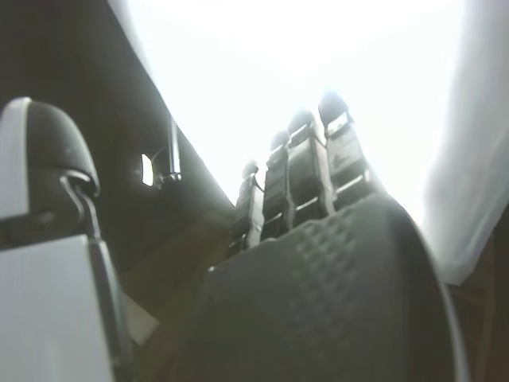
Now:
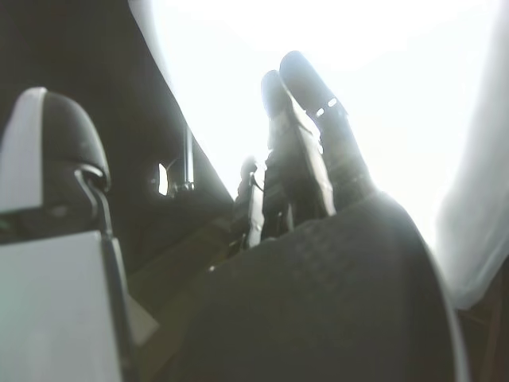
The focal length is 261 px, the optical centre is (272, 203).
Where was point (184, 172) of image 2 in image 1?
[170, 162]
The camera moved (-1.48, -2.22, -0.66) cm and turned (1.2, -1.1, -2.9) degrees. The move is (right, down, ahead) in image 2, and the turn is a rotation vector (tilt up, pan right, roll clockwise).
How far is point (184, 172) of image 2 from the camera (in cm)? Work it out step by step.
Match in image 1: (170, 162)
Lens distortion: small
With the camera's turn undone = (170, 162) rotated by (-1.2, 1.1, 2.9) degrees = (178, 163)
Shift in y = 163 - 172 = -9 px, too small to triangulate
Depth by eye ~ 68.0 cm
